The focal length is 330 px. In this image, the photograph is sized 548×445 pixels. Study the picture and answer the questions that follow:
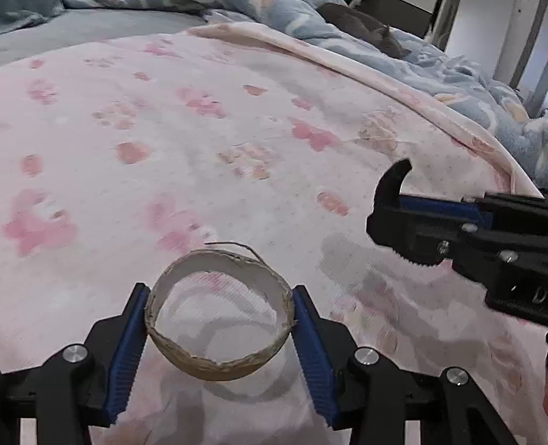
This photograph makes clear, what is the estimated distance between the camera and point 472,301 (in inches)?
8.63

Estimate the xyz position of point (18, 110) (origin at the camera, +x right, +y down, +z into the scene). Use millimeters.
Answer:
(-264, -119, 250)

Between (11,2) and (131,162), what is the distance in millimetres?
715

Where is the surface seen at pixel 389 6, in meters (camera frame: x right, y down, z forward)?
(0.789, -1.318, 1.628)

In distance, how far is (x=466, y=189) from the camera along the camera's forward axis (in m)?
0.317

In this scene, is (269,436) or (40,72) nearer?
(269,436)

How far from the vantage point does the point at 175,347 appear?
0.096 meters

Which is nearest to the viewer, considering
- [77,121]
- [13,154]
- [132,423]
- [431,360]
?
[132,423]

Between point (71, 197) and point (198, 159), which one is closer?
point (71, 197)

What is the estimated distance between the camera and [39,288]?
0.484 feet

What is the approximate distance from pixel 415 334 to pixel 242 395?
0.118 metres

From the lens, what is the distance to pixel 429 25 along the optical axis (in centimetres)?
158.0

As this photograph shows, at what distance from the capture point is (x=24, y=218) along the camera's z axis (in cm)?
17.4

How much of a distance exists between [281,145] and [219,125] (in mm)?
64

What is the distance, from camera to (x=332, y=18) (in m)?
0.699

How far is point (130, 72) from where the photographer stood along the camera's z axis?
35.1 cm

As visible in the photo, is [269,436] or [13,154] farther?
[13,154]

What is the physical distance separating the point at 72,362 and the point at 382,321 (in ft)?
0.579

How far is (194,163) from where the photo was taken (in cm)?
25.5

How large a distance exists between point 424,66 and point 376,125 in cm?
61.7

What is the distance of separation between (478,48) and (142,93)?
241.3 cm

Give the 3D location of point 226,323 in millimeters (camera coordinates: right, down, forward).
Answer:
(-24, 54, 168)

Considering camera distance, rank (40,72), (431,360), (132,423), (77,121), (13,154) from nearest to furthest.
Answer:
(132,423) < (431,360) < (13,154) < (77,121) < (40,72)
